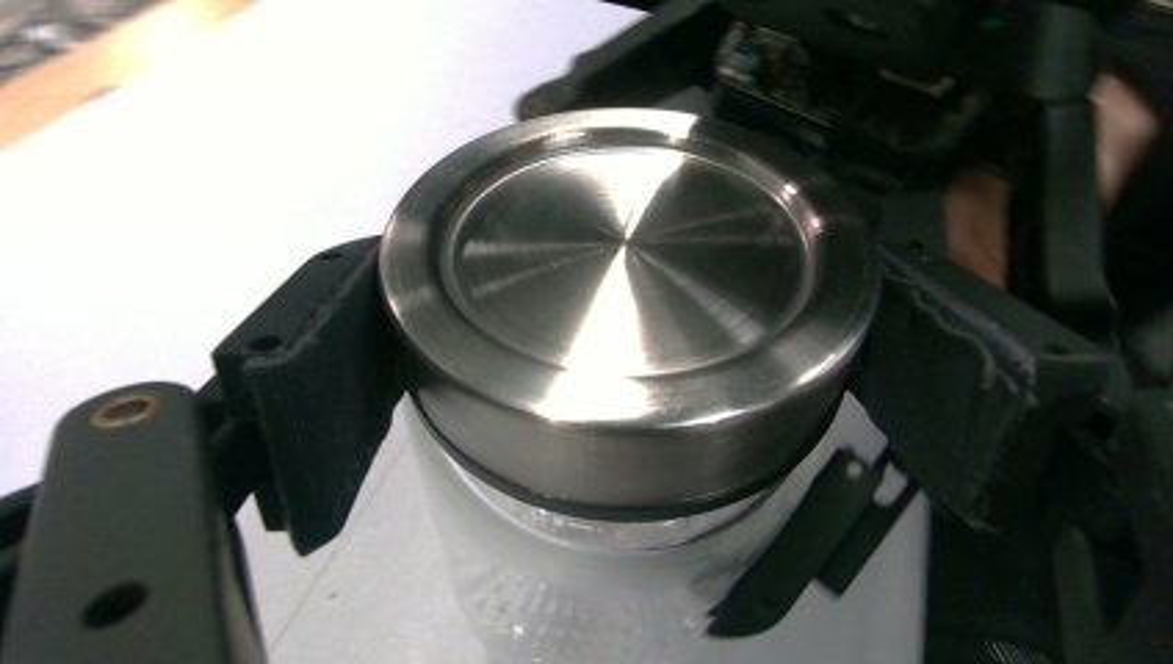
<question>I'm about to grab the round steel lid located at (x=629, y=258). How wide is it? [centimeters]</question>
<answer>6.9 centimeters</answer>
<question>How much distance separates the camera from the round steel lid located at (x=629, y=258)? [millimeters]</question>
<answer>95 millimeters</answer>
